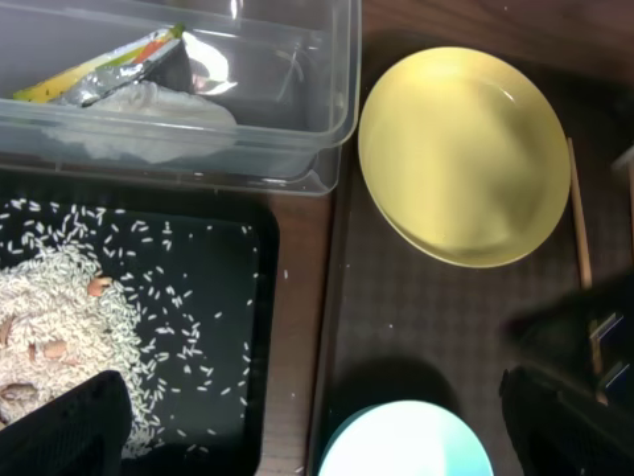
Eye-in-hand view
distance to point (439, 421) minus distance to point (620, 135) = -11.7 cm.
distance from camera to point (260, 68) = 34.5 cm.
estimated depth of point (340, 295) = 32.5 cm.
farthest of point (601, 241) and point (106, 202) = Point (601, 241).
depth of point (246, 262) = 31.6 cm.
